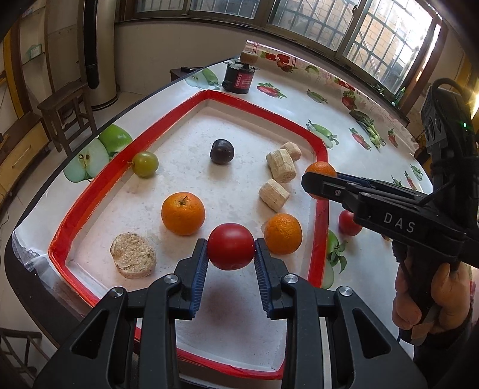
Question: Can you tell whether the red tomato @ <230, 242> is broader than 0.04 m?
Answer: No.

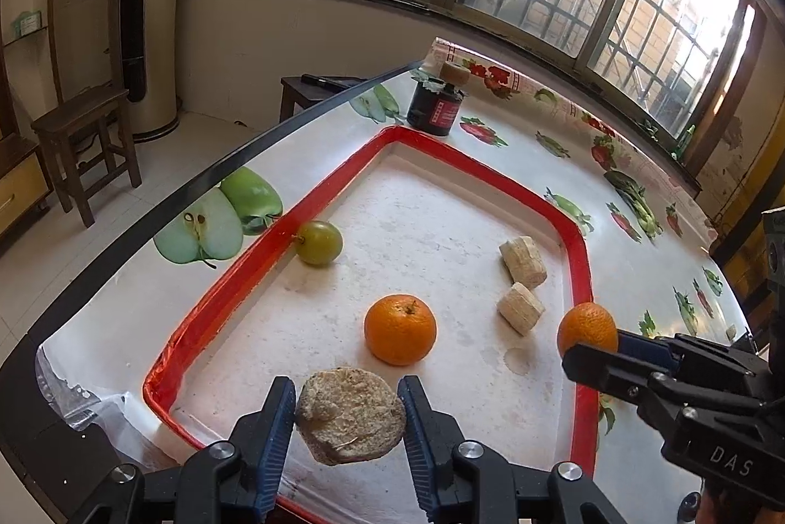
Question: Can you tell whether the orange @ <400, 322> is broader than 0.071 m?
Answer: No.

